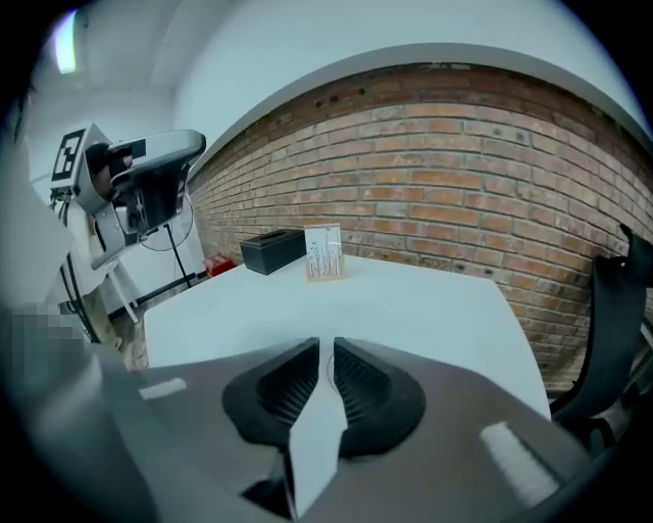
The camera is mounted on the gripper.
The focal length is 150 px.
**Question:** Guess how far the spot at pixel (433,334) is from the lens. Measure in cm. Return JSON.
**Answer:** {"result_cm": 22.4}

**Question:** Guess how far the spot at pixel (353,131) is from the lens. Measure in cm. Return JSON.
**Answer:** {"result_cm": 48.9}

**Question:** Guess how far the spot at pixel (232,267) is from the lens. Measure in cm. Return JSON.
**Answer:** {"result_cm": 134.8}

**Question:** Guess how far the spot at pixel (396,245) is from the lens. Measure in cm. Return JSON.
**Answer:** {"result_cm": 57.2}

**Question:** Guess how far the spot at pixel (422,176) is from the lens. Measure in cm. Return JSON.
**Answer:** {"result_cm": 43.4}

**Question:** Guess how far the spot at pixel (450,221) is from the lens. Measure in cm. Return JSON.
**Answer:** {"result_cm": 43.6}

